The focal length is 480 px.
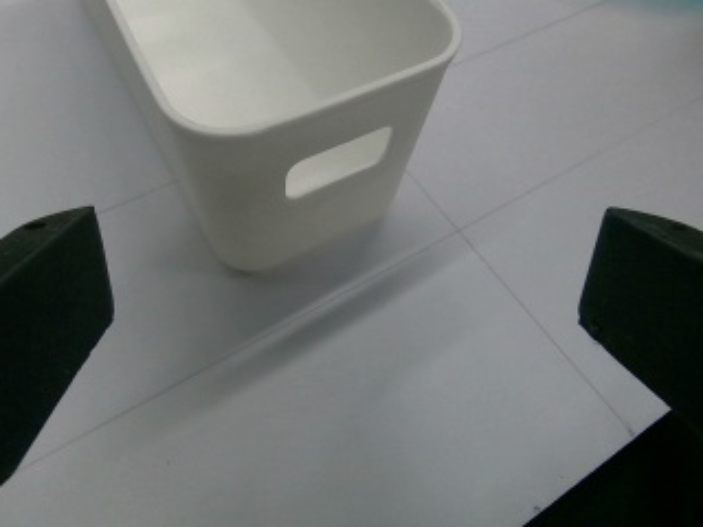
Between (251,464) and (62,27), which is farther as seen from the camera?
(62,27)

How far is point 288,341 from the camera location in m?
0.196

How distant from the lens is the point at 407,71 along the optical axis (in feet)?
0.469

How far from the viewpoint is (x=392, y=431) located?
183 mm

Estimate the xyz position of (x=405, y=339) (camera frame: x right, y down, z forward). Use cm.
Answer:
(2.2, 3.2, 20.2)

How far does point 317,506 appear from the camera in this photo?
168 mm

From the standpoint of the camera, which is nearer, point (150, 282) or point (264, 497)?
point (264, 497)

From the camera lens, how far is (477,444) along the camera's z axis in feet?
0.606

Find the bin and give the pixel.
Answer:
(288,99)

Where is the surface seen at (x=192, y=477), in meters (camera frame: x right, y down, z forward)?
(-0.058, 0.077, 0.167)

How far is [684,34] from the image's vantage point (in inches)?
12.54

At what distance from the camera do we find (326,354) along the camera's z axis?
7.68 inches

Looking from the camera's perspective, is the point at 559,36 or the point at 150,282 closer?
the point at 150,282

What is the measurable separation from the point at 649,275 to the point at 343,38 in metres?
0.186

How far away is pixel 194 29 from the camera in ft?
0.920

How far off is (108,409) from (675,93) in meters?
0.341

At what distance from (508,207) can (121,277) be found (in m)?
0.184

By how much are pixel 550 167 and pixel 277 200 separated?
0.159m
